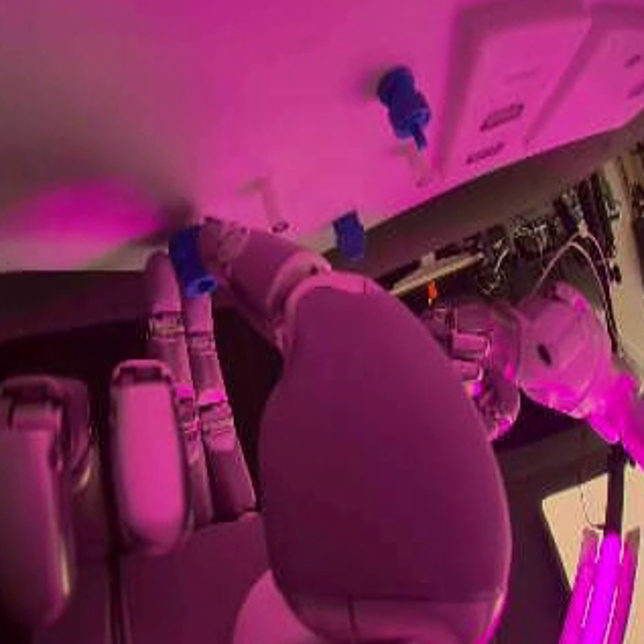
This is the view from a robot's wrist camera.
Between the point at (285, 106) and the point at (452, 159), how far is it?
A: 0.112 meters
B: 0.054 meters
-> A
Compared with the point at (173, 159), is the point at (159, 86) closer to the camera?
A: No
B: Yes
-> B
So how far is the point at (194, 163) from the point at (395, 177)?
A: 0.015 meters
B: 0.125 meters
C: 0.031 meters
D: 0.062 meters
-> B
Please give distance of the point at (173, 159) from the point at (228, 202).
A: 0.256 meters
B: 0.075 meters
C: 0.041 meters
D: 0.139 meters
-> C
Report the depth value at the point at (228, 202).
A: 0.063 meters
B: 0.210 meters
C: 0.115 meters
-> C
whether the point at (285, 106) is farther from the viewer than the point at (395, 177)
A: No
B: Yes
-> A
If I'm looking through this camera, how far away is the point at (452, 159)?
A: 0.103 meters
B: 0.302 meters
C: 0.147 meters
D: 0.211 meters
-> C
